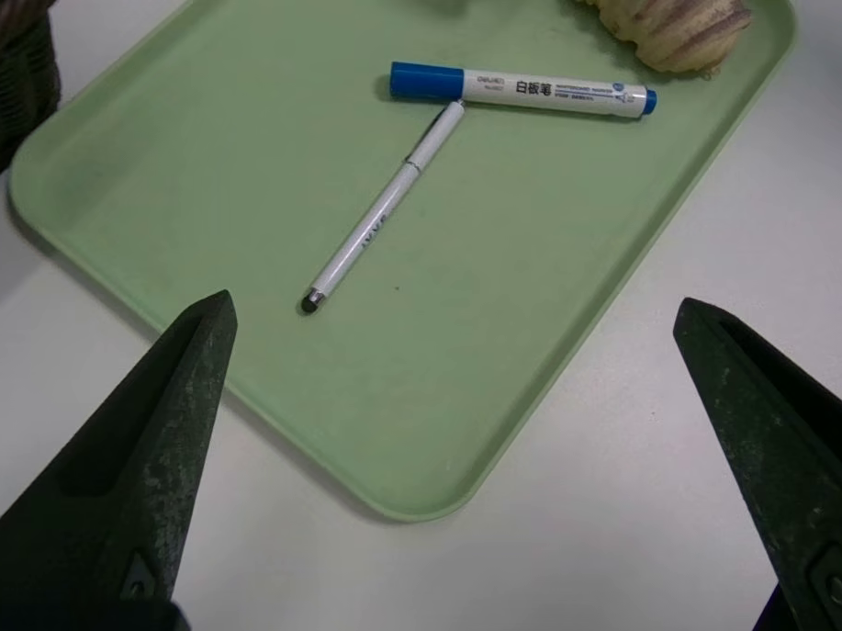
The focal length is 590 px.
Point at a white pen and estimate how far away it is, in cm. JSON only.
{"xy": [443, 125], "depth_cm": 30.7}
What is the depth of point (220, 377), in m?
0.110
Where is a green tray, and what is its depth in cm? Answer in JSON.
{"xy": [198, 180], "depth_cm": 29.3}
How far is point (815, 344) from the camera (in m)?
0.303
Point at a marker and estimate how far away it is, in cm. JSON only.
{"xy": [419, 81], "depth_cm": 30.5}
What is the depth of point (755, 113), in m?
0.336
